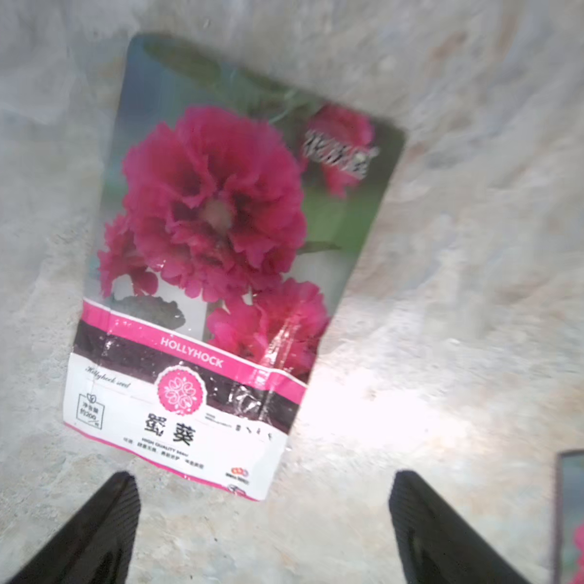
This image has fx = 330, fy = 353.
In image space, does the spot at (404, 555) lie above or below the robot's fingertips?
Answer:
below
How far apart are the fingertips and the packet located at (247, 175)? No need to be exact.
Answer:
4 in
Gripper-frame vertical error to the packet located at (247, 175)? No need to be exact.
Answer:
up: 3 in
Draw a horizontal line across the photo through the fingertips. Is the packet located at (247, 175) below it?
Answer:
no
